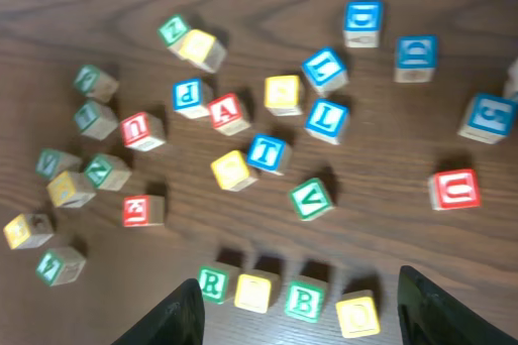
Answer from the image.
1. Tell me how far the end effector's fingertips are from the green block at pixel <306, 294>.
7.8 in.
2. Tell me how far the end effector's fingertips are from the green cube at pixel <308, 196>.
7.9 in.
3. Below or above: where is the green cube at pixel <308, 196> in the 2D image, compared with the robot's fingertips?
Above.
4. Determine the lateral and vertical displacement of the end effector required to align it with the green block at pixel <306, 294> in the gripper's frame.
0.5 in right; 5.3 in down.
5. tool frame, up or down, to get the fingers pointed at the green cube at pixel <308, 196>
Down.
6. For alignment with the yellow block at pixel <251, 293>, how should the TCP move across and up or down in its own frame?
1.4 in left; 5.7 in down.
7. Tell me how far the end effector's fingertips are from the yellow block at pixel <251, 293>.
8.5 in.
